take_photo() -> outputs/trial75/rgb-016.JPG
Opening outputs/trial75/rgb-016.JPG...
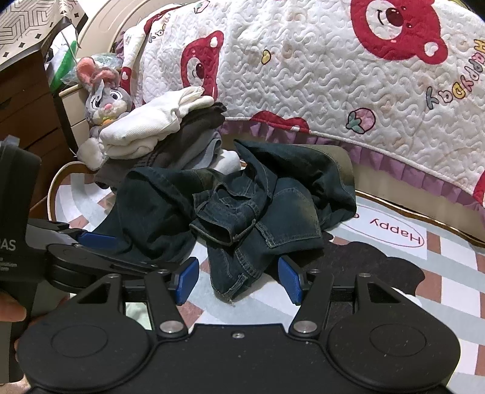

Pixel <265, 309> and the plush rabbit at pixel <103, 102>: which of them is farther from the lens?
It's the plush rabbit at pixel <103, 102>.
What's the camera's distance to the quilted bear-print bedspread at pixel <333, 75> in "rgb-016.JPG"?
Close to 42.1cm.
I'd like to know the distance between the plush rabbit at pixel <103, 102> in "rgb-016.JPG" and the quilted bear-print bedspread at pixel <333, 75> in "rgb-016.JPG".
~78.3cm
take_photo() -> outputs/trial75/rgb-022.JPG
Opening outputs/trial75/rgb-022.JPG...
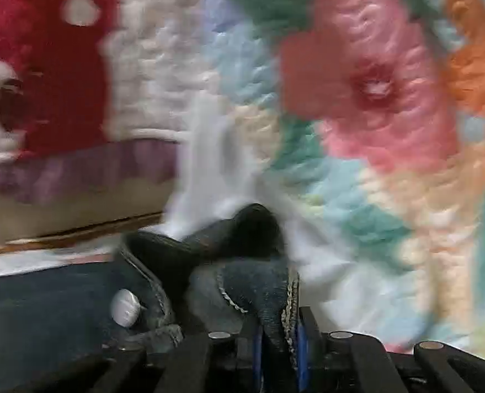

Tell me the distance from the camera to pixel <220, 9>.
The depth is 25.8cm.
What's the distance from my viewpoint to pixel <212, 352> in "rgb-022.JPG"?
8.7cm from the camera.
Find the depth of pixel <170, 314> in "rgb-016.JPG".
Around 6.2cm.
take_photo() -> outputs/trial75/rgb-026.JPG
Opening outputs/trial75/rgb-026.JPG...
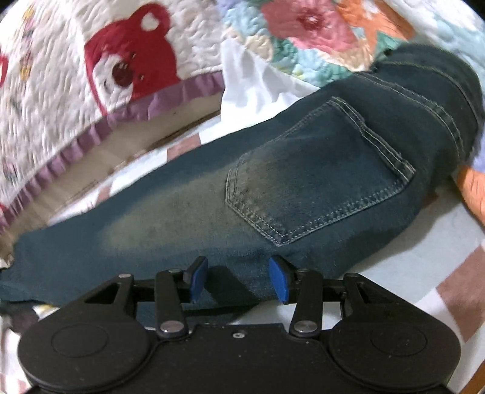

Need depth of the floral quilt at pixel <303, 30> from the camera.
The floral quilt at pixel <303, 30> sits about 26.3cm away.
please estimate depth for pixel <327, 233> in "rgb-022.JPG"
Pixel <327, 233> in "rgb-022.JPG" sits about 23.1cm away.
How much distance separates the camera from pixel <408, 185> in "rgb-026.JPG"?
Close to 12.0cm.
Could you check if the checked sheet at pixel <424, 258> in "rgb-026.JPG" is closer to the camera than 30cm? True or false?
true
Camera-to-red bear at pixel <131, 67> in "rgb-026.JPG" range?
It's 30.2cm away.
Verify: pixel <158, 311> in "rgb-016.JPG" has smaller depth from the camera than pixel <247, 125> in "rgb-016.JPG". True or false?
true
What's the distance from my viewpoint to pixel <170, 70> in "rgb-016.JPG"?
Roughly 68.0cm from the viewpoint.
